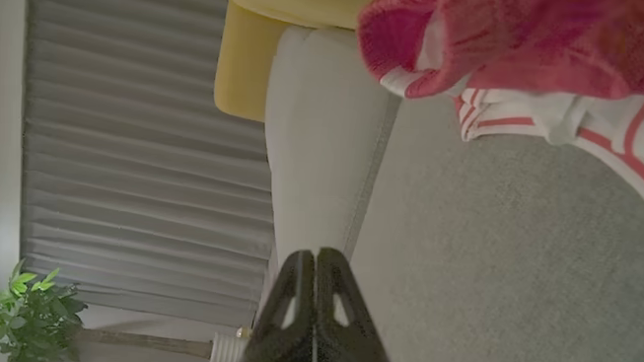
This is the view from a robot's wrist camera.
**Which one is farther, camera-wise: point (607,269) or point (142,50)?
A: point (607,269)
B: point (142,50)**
B: point (142,50)

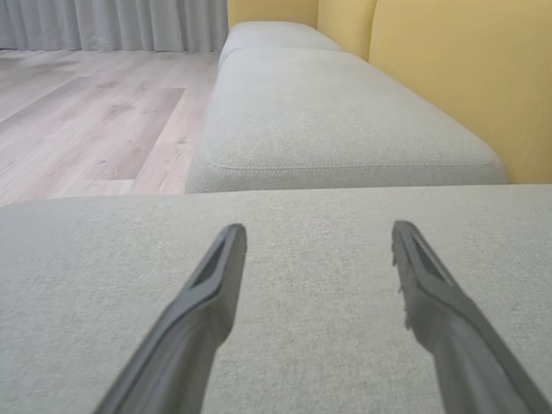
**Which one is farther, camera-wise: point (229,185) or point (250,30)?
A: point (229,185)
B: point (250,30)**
B: point (250,30)

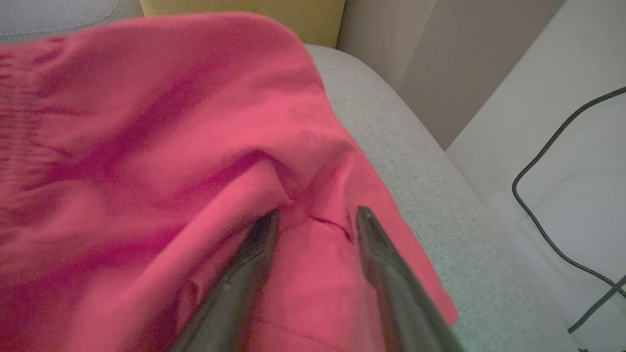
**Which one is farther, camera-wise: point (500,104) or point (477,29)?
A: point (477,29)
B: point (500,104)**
B: point (500,104)

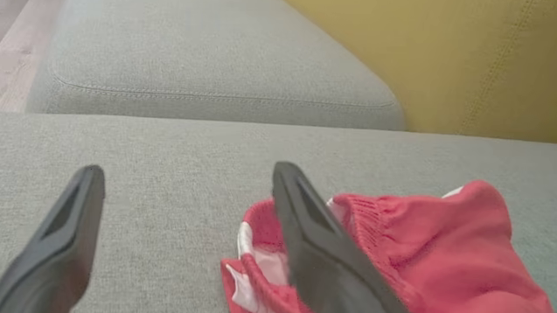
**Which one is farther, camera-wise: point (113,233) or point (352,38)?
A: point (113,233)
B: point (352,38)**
B: point (352,38)

